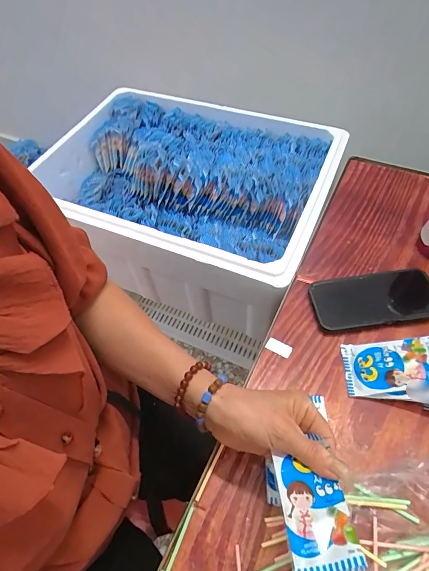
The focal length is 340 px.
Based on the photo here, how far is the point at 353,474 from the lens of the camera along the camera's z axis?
35.9 centimetres

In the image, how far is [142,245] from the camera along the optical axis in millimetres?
576

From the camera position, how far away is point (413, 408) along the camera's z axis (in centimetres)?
39.2

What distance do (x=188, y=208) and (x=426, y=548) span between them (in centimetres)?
64.8

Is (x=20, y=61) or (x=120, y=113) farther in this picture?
(x=20, y=61)

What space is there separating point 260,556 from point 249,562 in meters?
0.011

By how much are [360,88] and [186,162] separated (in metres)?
0.346

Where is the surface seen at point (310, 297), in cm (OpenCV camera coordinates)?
(13.5, 1.7, 47.8)

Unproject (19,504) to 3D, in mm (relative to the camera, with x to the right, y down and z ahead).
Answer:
(-119, 133, 208)

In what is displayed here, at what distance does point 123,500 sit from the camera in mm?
382

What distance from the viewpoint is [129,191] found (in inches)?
31.03

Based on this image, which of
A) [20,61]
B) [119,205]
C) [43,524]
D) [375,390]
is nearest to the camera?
[43,524]

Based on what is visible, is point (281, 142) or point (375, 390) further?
point (281, 142)

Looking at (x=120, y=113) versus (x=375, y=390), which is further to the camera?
(x=120, y=113)

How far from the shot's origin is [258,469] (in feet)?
1.189

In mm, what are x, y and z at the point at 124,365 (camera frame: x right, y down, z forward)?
(-96, 86, 364)

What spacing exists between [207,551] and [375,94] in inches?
27.67

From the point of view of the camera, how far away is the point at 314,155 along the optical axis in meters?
0.696

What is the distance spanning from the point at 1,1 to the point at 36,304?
1.149 meters

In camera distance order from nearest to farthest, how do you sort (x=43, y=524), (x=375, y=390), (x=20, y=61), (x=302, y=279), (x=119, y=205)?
(x=43, y=524), (x=375, y=390), (x=302, y=279), (x=119, y=205), (x=20, y=61)

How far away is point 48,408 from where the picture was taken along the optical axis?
26.5cm

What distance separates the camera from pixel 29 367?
0.755ft

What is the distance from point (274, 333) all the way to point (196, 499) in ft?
0.701
